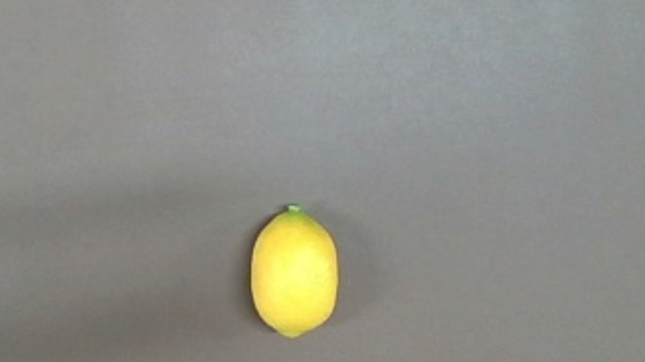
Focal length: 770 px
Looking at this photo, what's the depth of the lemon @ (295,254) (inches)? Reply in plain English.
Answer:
The lemon @ (295,254) is at a depth of 20.5 inches.
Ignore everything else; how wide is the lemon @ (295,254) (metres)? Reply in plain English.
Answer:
The real-world width of the lemon @ (295,254) is close to 0.059 metres.
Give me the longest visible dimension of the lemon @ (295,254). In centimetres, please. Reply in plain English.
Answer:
The span of the lemon @ (295,254) along its longest direction is 9.2 centimetres.
